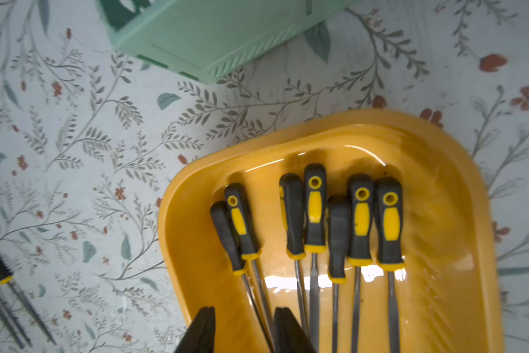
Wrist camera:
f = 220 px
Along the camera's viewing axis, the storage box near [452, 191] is 10 centimeters out.
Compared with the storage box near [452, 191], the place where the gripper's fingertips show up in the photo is lower.
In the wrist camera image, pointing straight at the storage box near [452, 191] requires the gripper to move up.
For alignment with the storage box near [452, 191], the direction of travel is right.
